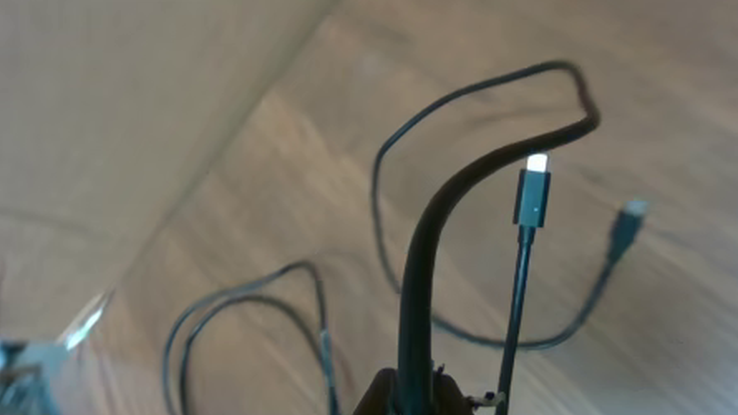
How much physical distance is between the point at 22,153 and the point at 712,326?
545 mm

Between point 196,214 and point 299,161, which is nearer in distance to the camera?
point 299,161

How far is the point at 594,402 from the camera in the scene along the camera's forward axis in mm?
347

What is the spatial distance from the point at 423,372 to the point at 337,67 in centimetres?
48.2

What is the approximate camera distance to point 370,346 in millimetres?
446

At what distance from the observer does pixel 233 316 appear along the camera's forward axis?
53.1 centimetres

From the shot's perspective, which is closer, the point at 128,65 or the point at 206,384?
the point at 128,65

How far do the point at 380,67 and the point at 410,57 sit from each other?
1.25 inches

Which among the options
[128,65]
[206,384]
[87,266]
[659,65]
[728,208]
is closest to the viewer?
[728,208]

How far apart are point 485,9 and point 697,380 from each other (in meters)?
0.34

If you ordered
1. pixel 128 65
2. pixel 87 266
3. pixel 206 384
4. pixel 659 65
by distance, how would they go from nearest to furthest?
pixel 659 65
pixel 128 65
pixel 206 384
pixel 87 266

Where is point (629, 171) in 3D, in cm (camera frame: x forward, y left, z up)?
(37.0, -18.7, 2.6)

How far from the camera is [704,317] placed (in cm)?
32.5

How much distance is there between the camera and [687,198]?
1.134 feet

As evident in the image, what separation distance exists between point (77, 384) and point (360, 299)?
0.37 meters

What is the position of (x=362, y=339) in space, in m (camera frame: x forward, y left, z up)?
(0.451, 0.004, -0.110)

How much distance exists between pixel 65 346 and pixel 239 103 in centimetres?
34.1

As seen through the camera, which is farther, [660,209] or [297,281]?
[297,281]

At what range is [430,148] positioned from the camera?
1.510 feet

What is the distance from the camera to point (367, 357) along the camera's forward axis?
0.45 m

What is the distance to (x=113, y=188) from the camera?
0.55 meters

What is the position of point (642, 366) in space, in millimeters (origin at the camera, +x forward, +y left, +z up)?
(337, -180, -104)

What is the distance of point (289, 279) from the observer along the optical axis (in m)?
0.51
